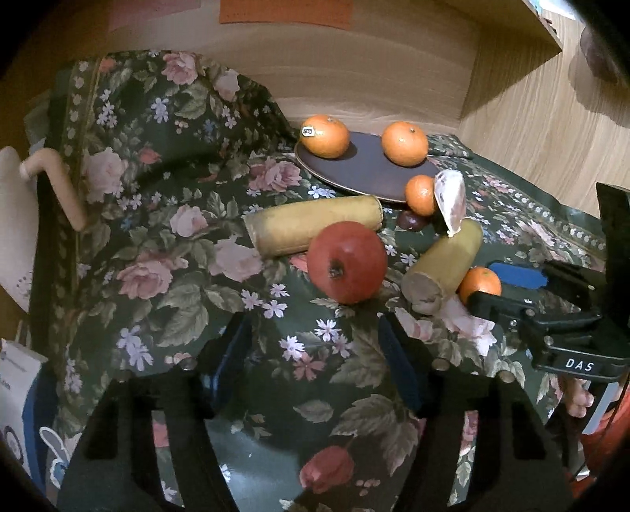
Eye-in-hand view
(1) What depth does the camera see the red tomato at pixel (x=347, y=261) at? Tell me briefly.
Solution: Maybe 12.9 cm.
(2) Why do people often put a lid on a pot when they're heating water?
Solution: A lid traps heat and steam, so the water boils faster.
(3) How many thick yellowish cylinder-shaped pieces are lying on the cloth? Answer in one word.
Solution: Two
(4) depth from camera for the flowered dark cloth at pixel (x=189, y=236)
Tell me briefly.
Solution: Somewhere near 18.2 cm.
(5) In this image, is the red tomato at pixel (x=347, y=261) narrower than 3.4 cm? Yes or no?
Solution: No
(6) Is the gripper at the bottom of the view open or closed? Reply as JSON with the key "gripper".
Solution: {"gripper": "open"}
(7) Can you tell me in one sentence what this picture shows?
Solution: A gripper reaches over a dark green flowered cloth set with a dark plate, orange fruits, a round red fruit and pale yellow cylindrical pieces, with another black gripper device at the right.
